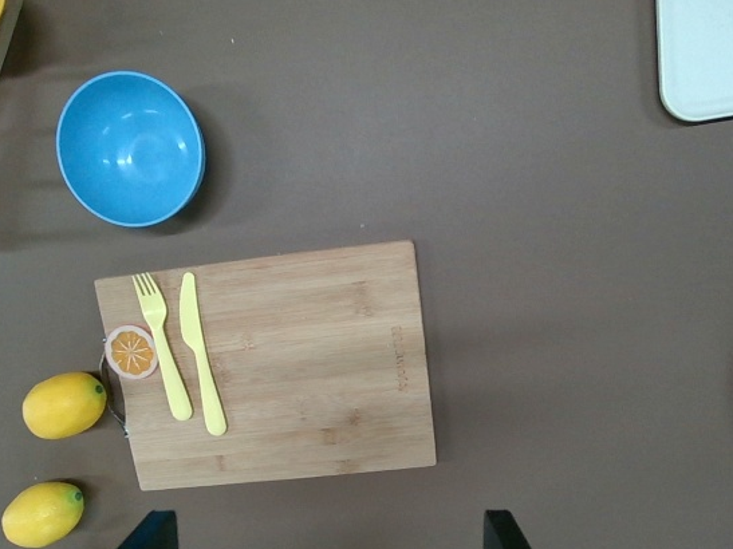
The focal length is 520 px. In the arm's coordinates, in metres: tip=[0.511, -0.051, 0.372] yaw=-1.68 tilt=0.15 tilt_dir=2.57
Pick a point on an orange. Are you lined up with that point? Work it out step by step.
Orange: at (129, 347)
Where the gripper would land: (378, 306)
Offset right in the picture ≈ -0.260 m
Offset up in the picture ≈ -0.039 m
Picture right, in the arm's axes = (cos(yaw), sin(yaw)) = (cos(-1.68), sin(-1.68)) = (-0.109, -0.994)
Picture up, in the arm's axes = (-sin(yaw), cos(yaw)) = (0.994, -0.109)
Move = offset right × picture right + offset up × picture up = -0.260 × (-0.109, -0.994) + (-0.039) × (0.994, -0.109) = (-0.010, 0.263) m
Target = tip + move = (0.511, -0.051) + (-0.010, 0.263) = (0.501, 0.212) m
Length of the move = √((-0.010)² + 0.263²) = 0.263 m
Lined up (within 0.02 m)? 0.263 ≥ 0.02, so no
